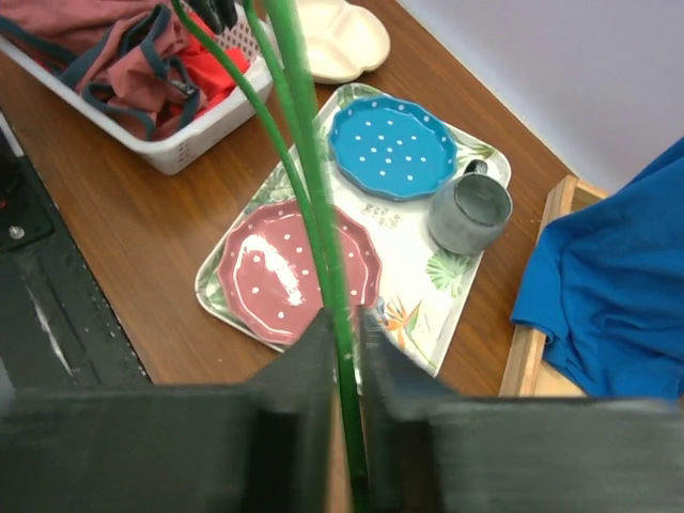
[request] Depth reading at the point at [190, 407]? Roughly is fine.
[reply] 3 cm
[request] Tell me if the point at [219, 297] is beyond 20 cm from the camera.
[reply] yes
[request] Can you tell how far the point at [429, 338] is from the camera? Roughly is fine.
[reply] 53 cm
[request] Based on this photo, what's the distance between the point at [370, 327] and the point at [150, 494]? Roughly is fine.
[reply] 9 cm
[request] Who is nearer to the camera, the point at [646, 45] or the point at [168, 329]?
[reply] the point at [168, 329]
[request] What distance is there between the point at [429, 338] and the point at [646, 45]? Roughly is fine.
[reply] 51 cm
